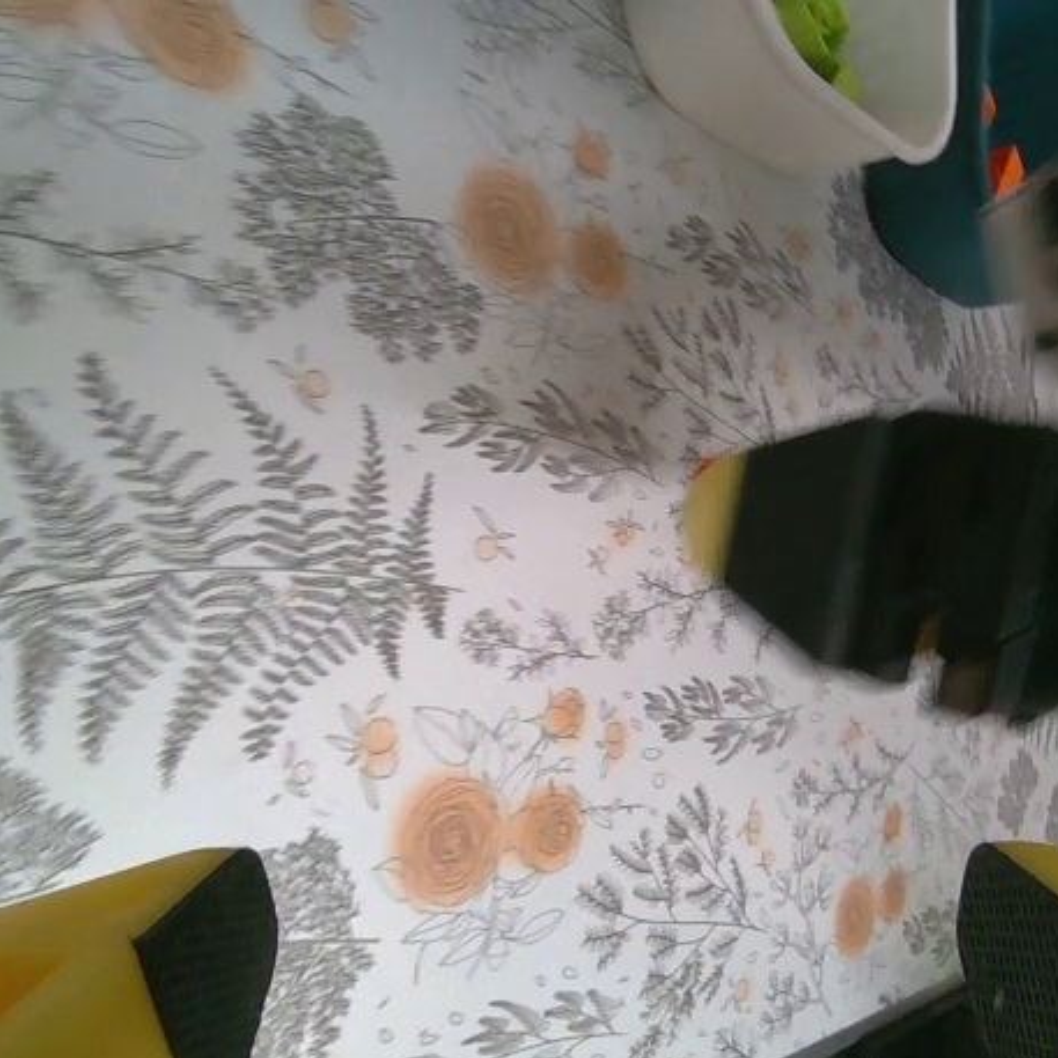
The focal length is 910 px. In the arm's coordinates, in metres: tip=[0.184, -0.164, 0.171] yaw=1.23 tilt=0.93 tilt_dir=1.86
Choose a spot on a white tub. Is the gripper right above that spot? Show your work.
White tub: pixel (721, 59)
Where the gripper would land: (97, 737)
Offset right in the image ≈ 0.183 m
Offset up in the image ≈ 0.217 m
Image right, in the arm's axes = (cos(yaw), sin(yaw)) = (cos(1.23), sin(1.23)) = (0.334, 0.942)
Image up, in the arm's axes = (-sin(yaw), cos(yaw)) = (-0.942, 0.334)
Move = offset right × image right + offset up × image up = 0.183 × (0.334, 0.942) + 0.217 × (-0.942, 0.334) = (-0.143, 0.245) m
Target = tip + move = (0.184, -0.164) + (-0.143, 0.245) = (0.041, 0.081) m
Length of the move = √((-0.143)² + 0.245²) = 0.284 m
Lined up (within 0.02 m)? 0.284 ≥ 0.02, so no
